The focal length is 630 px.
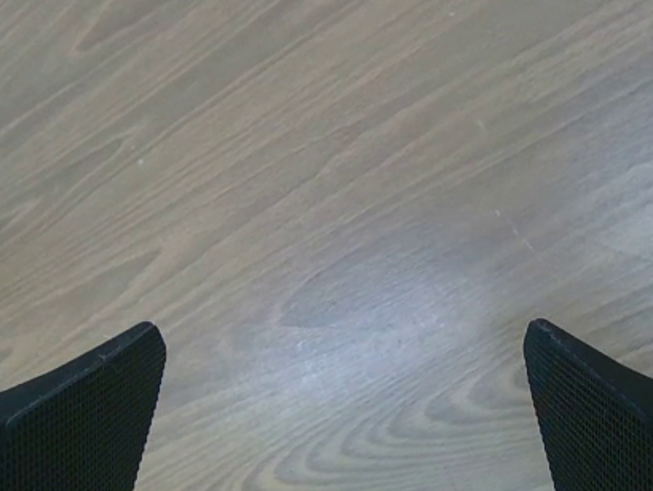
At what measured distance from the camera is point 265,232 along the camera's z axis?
32.2cm

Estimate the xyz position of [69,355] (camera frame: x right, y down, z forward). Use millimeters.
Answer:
(-153, 66, 381)

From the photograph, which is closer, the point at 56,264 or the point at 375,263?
the point at 375,263

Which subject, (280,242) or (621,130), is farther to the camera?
(280,242)

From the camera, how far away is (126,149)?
37.2 centimetres

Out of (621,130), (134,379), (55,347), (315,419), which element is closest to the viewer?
(134,379)

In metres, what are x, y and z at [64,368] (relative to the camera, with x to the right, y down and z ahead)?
(-0.048, 0.023, 0.118)

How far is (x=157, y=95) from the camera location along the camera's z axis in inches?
14.35

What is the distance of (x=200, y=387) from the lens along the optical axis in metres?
0.334

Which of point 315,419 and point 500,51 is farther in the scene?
point 315,419

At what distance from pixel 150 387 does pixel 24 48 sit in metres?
0.358

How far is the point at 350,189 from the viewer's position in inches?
11.85

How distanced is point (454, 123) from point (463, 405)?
0.124 m

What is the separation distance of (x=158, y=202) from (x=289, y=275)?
3.78 inches

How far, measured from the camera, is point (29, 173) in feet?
1.345

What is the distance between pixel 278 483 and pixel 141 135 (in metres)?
0.207

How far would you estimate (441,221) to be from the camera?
0.913ft

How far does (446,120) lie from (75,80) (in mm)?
243

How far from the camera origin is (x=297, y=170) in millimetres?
316

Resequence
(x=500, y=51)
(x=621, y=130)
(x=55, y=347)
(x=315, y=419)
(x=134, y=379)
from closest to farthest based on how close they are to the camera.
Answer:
(x=134, y=379)
(x=621, y=130)
(x=500, y=51)
(x=315, y=419)
(x=55, y=347)

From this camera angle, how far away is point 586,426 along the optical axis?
10.6 centimetres

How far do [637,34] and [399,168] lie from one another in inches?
4.47

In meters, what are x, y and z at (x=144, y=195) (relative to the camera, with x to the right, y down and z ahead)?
(-0.103, -0.028, 0.362)
